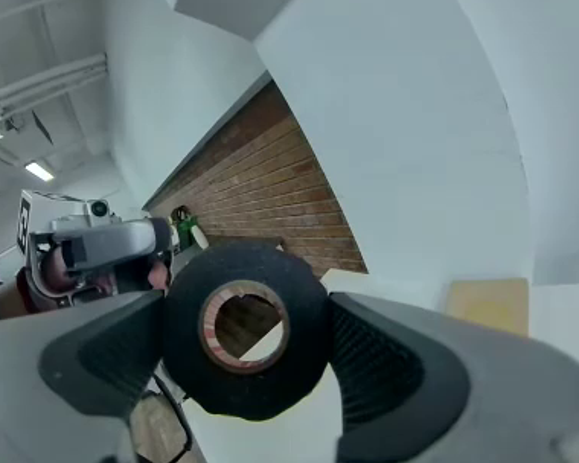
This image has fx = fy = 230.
Judging by eye, pixel (264, 192) is 107 centimeters from the camera.
Judging by eye, pixel (467, 162) is 34 centimeters from the camera.
Judging by eye, pixel (313, 291) is 10 centimeters from the camera.
Judging by eye, pixel (383, 151) is 43 centimeters from the camera.
Judging by eye, pixel (262, 262) is 10 centimeters from the camera.
Judging by eye, pixel (252, 63) is 50 centimeters from the camera.
